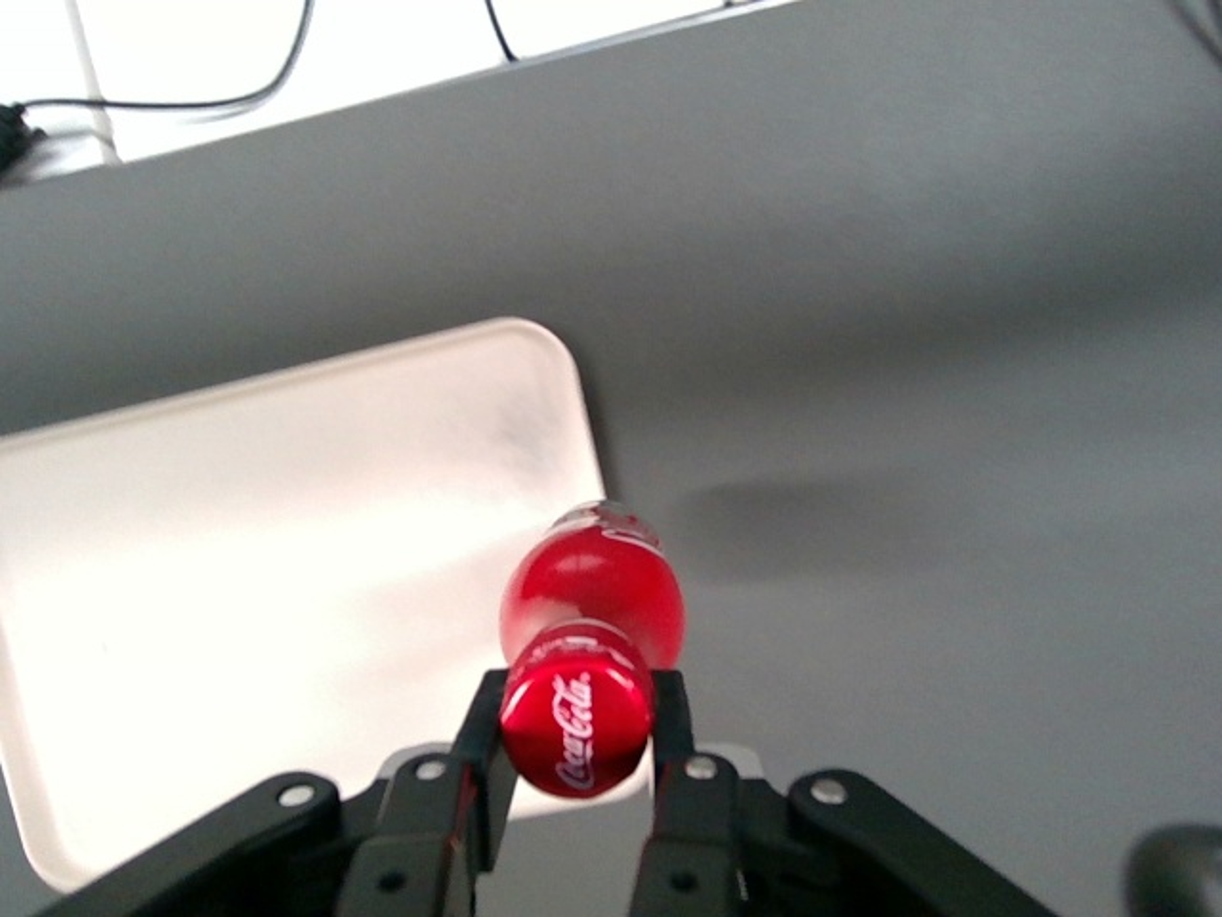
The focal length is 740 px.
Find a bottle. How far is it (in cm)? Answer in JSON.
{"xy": [569, 669], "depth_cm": 12.3}
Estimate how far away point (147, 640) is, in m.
0.413
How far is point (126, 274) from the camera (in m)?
0.403
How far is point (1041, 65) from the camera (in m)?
0.373
